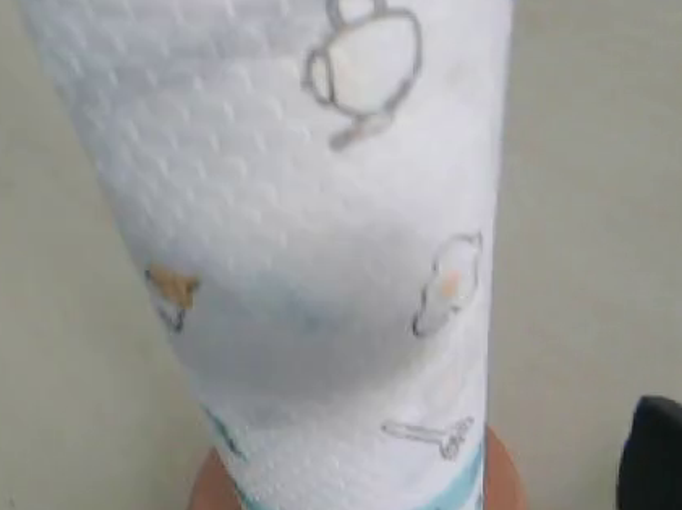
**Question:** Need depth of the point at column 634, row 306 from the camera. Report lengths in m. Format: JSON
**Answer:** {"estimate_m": 0.365}

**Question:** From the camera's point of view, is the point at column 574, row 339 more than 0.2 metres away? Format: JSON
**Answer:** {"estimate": true}

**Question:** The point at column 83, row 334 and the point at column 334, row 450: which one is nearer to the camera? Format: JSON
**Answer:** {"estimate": "point at column 334, row 450"}

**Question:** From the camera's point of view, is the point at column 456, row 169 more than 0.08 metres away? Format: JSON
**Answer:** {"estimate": true}

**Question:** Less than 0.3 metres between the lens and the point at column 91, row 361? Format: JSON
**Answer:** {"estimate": false}

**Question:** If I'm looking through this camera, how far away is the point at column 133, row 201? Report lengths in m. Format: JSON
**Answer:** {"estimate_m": 0.134}

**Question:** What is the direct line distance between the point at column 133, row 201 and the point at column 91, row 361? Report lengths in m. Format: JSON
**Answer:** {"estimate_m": 0.272}

